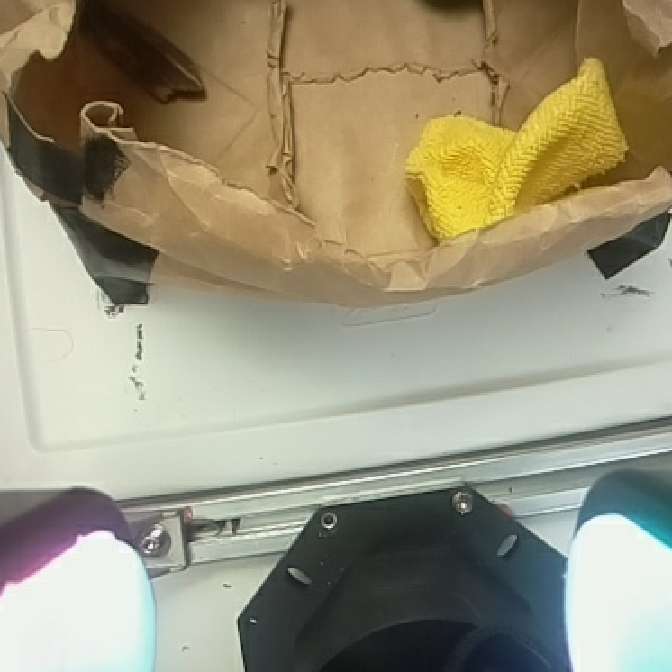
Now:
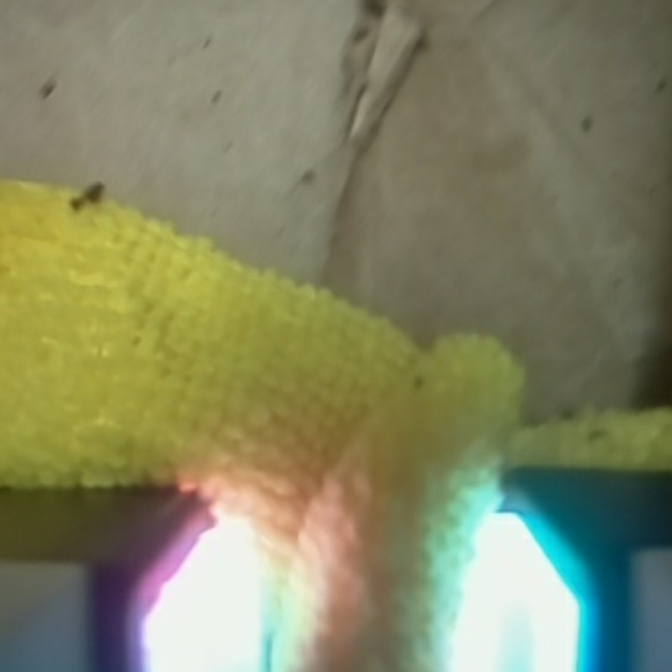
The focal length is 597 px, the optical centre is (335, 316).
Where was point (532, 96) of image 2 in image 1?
[540, 94]
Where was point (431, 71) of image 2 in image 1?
[512, 93]
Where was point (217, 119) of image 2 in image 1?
[461, 114]
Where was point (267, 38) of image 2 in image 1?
[470, 93]
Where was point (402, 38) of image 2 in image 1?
[504, 87]
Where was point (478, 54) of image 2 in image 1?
[524, 87]
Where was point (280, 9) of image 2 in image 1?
[472, 86]
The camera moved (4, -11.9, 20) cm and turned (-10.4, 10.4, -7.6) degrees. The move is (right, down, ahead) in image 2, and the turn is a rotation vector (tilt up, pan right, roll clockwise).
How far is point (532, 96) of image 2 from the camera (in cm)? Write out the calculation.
Match in image 1: (540, 94)
Lens distortion: small
Corrected for the turn = (540, 94) rotated by (10.4, -10.4, 7.6) degrees = (472, 0)
Parallax in y = 0 - 96 = -96 px
Pixels from centre = 0 - 316 = -316 px
Depth = (focal length * move down - pixels from centre * move ahead) / parallax = (597 * (-11.9) - (-316) * 20) / (-96) = (-7104.3 - (-6320)) / (-96) = -784.3 / (-96) = 8.2 cm
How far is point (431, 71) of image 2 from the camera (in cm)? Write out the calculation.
Match in image 1: (512, 93)
Lens distortion: small
Corrected for the turn = (512, 93) rotated by (10.4, -10.4, 7.6) degrees = (445, -8)
Parallax in y = -8 - 71 = -79 px
Pixels from centre = -8 - 316 = -324 px
Depth = (focal length * move down - pixels from centre * move ahead) / parallax = (597 * (-11.9) - (-324) * 20) / (-79) = (-7104.3 - (-6480)) / (-79) = -624.3 / (-79) = 7.9 cm
